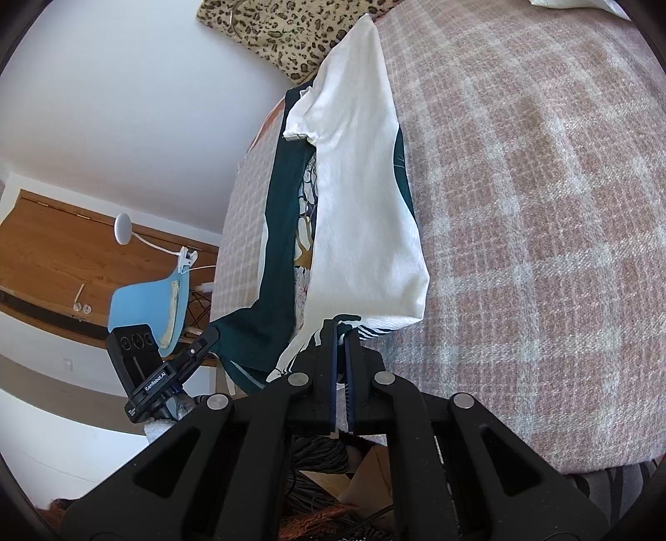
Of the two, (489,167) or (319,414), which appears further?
(489,167)

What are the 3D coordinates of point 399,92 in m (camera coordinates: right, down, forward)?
(0.064, -0.168, 0.208)

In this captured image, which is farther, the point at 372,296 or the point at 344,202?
the point at 344,202

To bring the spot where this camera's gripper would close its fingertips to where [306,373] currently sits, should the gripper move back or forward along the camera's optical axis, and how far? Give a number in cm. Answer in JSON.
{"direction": "back", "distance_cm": 4.6}

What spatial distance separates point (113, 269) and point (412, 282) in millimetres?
1812

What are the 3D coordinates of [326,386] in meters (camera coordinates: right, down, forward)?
(-0.003, 0.040, 0.077)

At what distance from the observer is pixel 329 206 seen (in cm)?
24.2

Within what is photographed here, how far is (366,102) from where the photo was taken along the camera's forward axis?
0.238 m

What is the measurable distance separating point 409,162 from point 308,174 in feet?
0.461

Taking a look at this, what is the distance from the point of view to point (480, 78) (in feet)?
0.444

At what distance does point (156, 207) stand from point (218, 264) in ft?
4.226

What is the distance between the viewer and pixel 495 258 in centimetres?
12.4

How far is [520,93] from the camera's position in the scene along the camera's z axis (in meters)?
0.111

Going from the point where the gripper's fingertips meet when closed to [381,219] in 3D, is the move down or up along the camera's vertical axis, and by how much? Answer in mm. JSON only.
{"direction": "up", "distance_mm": 69}

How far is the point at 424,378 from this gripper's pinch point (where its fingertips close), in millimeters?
66

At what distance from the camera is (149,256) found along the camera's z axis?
141.8 centimetres

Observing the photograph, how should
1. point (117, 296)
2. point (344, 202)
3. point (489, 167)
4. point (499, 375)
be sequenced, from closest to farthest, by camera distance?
point (499, 375)
point (489, 167)
point (344, 202)
point (117, 296)

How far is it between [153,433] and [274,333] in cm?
20.5

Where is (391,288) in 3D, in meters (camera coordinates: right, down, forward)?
(0.038, 0.016, 0.168)

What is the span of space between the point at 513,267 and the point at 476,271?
0.022 m

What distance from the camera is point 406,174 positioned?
0.583 feet

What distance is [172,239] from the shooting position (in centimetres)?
163.1

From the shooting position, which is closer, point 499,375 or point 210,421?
point 210,421

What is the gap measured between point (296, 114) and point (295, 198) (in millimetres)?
116

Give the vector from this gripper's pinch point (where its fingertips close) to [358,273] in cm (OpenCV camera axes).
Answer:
(1.7, -2.9, 6.8)

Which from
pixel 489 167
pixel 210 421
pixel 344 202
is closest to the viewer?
pixel 210 421

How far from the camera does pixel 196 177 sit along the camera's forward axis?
3.575ft
